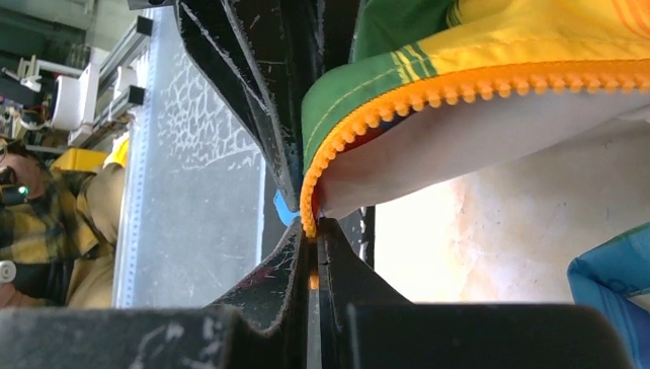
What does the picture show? A black gripper is holding the end of an orange zipper on a colorful fabric item.
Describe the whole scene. A dark gripper pinches the end of a chunky orange zipper on green and yellow fabric with a pale lining. A light work surface lies behind it, with some blue fabric at the right. On the left, a person in a plaid shirt and tan pants sits in a cluttered workspace.
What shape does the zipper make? The zipper makes a curve that bends down toward the gripper's tip.
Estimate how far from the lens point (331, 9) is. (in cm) about 12.1 centimetres
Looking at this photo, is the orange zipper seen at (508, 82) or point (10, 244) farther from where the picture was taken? point (10, 244)
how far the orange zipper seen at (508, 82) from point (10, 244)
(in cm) about 105.6 centimetres
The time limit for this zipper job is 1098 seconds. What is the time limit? 1098 seconds
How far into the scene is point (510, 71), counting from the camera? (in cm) about 8.9 centimetres
